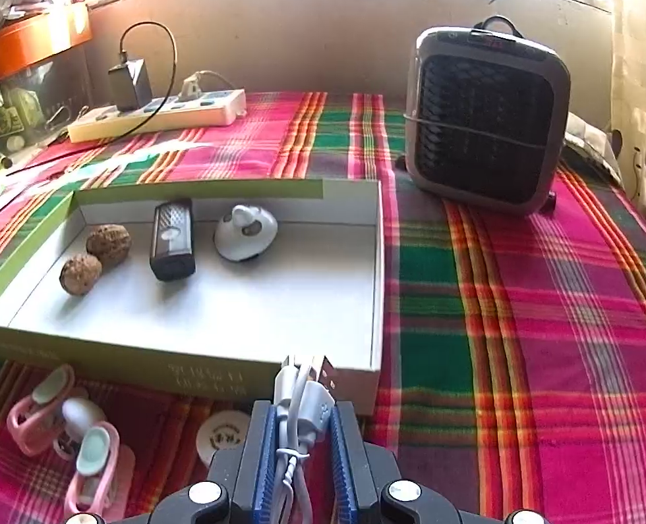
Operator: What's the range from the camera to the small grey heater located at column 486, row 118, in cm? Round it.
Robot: 25 cm.
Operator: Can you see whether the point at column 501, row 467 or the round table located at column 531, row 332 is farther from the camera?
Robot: The round table located at column 531, row 332.
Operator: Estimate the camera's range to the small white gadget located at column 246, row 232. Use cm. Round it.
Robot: 25 cm.
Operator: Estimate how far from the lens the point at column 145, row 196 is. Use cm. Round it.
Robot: 28 cm.
